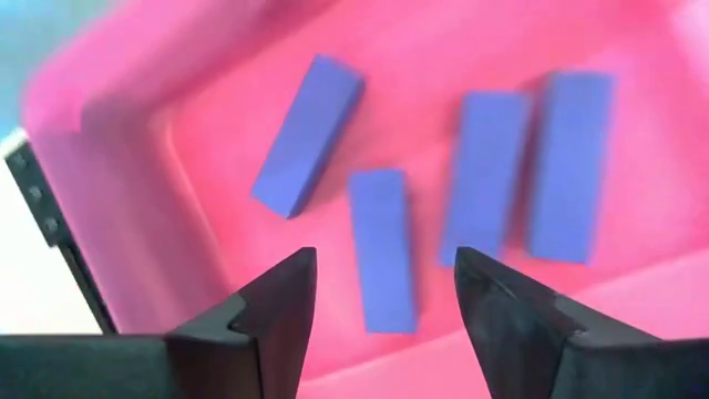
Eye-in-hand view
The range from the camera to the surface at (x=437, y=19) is 16 centimetres.
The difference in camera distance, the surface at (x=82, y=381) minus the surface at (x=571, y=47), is -11 centimetres.
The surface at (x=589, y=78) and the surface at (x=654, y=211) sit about 6 centimetres from each other.
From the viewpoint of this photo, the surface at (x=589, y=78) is 14 centimetres away.
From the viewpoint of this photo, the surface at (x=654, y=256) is 15 centimetres away.
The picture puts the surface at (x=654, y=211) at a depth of 15 centimetres.
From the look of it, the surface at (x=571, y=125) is 14 centimetres from the camera.
